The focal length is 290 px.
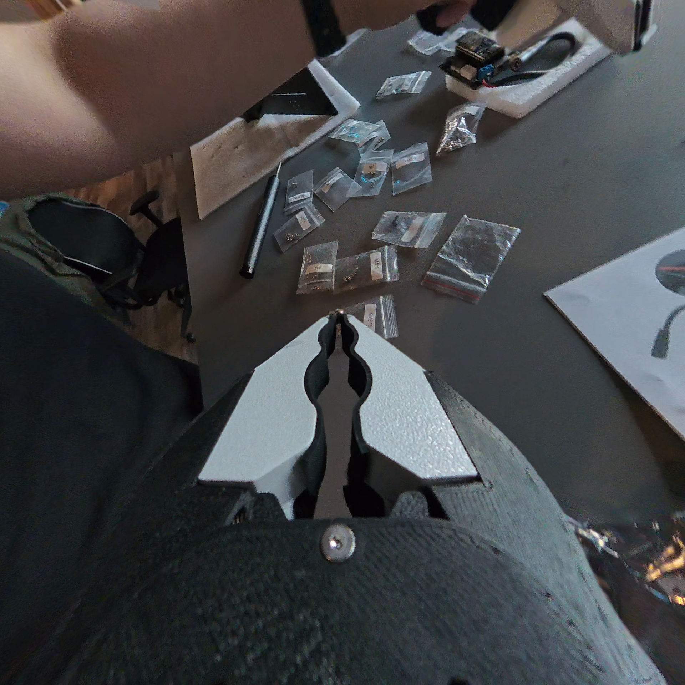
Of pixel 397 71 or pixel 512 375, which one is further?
pixel 397 71

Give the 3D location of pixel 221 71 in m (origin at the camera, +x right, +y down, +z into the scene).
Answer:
(-0.104, -0.231, 0.245)

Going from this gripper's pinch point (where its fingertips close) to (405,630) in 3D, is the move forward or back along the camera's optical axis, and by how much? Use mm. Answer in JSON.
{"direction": "back", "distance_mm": 112}

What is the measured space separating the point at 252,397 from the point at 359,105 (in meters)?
0.454

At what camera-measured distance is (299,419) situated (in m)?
0.079

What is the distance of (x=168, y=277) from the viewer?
151.8 cm

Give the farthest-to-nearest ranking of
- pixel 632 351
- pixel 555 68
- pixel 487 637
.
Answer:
pixel 555 68 → pixel 632 351 → pixel 487 637

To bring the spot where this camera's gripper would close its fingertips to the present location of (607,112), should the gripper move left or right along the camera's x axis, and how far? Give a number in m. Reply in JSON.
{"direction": "right", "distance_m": 0.226}

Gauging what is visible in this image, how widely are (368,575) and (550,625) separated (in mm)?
26

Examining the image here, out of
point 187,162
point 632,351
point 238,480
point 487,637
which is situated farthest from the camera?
point 187,162

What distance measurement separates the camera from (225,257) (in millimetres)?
375

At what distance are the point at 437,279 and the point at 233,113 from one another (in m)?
0.258

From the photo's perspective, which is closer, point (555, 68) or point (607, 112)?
point (607, 112)

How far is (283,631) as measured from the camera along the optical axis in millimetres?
41

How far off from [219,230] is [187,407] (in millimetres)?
254

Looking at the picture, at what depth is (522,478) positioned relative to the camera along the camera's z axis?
6.4 centimetres

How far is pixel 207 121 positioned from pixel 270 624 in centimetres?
37.1

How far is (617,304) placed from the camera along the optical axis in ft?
0.604

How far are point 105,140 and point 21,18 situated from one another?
4.704 m

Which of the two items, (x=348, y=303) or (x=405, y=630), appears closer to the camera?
(x=405, y=630)

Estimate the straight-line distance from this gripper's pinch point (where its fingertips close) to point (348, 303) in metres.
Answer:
0.117

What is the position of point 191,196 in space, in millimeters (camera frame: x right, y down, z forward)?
(-255, -246, 483)

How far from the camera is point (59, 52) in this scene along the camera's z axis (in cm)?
22.8

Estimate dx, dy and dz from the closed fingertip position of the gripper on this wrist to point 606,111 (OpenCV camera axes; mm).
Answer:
(226, -183, 91)

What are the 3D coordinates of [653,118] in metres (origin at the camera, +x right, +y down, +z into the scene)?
(0.244, -0.176, 0.226)

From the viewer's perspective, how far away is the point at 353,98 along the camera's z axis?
0.396 m

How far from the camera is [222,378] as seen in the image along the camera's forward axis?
29.2 cm
